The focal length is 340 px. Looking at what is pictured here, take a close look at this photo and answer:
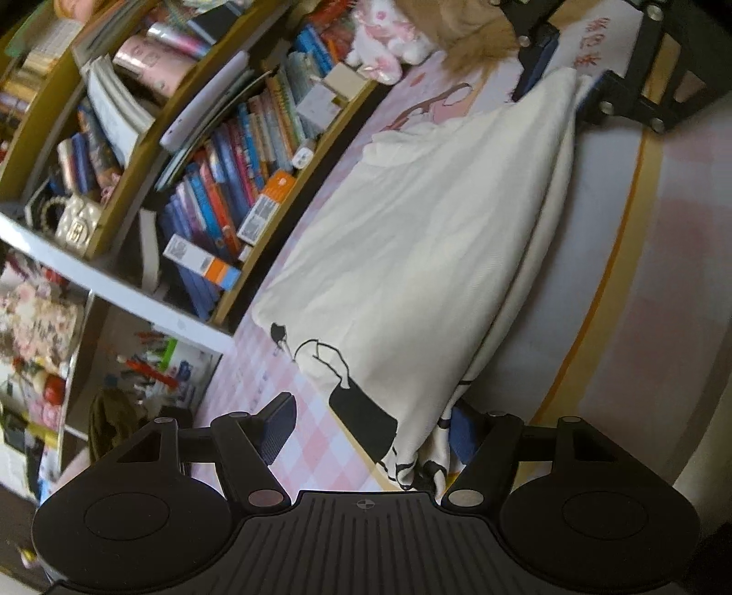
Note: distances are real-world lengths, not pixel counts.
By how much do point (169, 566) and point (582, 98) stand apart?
21.6 cm

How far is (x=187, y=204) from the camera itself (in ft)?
1.860

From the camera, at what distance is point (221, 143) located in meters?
0.552

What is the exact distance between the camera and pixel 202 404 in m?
0.591

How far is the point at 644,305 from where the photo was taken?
101 mm

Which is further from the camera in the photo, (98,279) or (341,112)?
(341,112)

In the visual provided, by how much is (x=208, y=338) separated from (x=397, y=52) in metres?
0.623

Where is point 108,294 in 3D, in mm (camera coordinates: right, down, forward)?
(-456, -35, 473)

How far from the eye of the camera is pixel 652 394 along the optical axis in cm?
8.7

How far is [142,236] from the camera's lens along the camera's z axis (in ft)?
1.693

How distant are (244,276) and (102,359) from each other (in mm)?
590

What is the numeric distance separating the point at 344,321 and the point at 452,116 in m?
0.239

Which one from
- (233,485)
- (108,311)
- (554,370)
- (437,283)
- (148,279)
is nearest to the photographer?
(233,485)

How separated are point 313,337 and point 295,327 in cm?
3.4

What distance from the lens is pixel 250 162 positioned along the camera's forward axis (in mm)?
584

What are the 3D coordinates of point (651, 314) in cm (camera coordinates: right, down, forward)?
(10.9, 0.0, 9.7)

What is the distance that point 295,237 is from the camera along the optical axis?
1.767ft

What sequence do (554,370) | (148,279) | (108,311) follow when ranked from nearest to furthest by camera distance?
(554,370) → (148,279) → (108,311)

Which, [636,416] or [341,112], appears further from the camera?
[341,112]

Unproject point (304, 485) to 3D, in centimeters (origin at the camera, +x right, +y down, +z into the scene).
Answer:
(-4.7, 12.6, 22.7)

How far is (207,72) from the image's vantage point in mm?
446

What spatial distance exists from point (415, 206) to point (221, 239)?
503 mm

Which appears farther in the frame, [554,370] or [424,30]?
[424,30]
